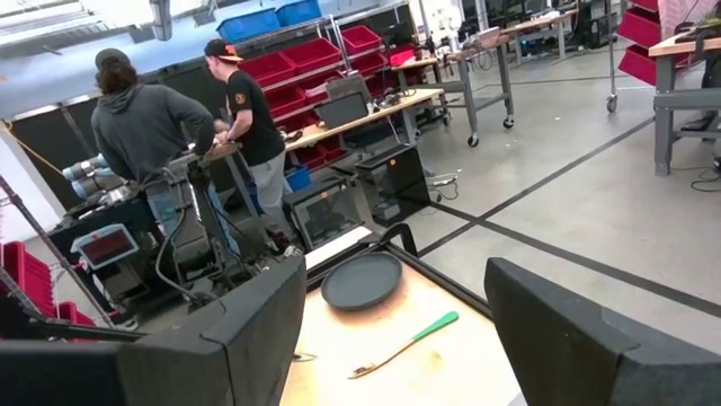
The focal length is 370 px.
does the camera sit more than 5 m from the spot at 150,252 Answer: No
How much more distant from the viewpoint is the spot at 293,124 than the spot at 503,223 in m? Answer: About 1.15 m
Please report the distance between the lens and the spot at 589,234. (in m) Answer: About 2.12 m
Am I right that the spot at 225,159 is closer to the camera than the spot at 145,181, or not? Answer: No
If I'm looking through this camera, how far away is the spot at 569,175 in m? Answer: About 2.79 m
